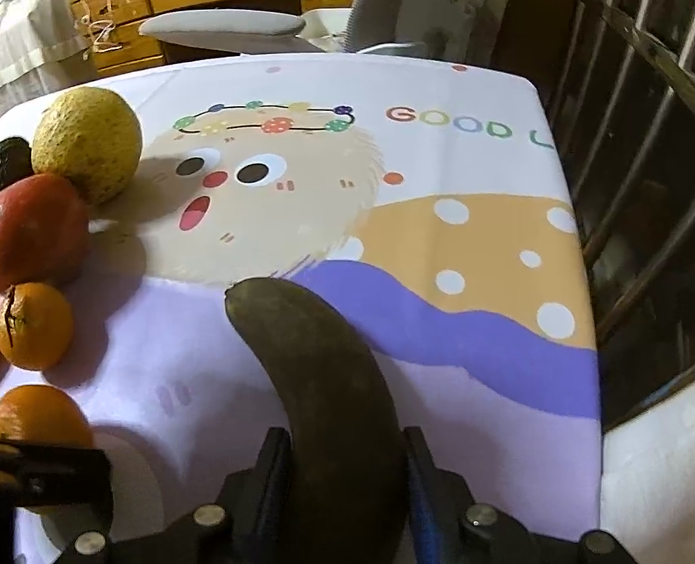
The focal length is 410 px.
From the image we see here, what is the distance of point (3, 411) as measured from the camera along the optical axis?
9.1cm

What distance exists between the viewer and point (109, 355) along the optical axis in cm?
15.2

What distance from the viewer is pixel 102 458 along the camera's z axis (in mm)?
106

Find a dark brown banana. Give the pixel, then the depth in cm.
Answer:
(326, 407), 10.7 cm

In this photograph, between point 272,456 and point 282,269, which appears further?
point 282,269

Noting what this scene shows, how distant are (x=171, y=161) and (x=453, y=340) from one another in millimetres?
201

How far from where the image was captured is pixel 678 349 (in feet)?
0.787

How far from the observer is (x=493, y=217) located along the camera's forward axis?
189mm

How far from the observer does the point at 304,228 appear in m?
0.188

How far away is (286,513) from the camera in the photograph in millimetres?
89

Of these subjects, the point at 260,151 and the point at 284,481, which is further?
the point at 260,151

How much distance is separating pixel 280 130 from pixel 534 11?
2.200ft

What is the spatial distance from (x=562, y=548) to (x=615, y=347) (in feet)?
1.250

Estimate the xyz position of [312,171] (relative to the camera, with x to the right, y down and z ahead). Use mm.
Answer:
(-19, -60, 215)

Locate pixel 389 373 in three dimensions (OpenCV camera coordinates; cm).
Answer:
(1.5, 3.3, 14.3)

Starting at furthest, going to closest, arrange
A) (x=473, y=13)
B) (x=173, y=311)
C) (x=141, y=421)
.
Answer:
(x=473, y=13), (x=173, y=311), (x=141, y=421)

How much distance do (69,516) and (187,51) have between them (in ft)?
4.938

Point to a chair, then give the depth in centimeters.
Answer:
(237,22), 39.2 centimeters

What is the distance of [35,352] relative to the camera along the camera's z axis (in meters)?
0.130
